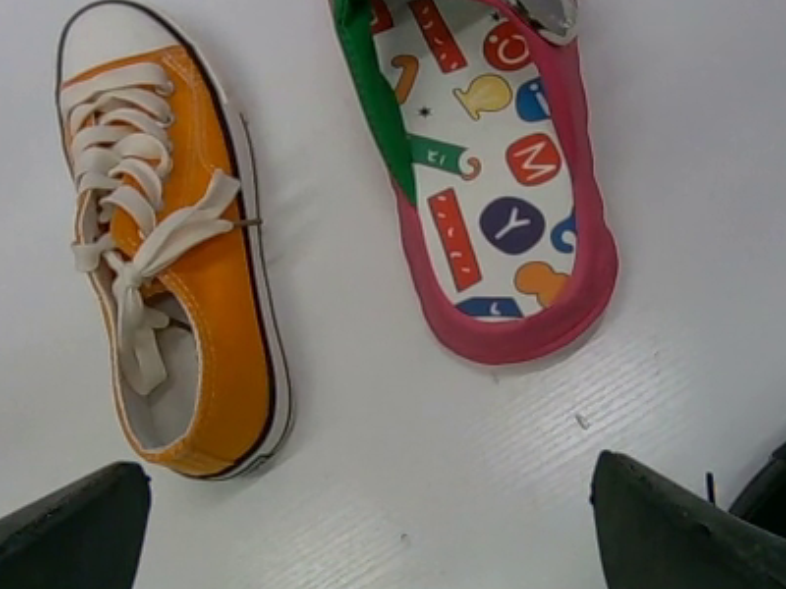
[request] In an image editor, if I drag the gripper horizontally until it overlaps the orange sneaker, which direction, left or right, do I drag?
[reply] Left.
[request] Swinging the camera right or left: which one points it more at the orange sneaker?
[reply] Left.
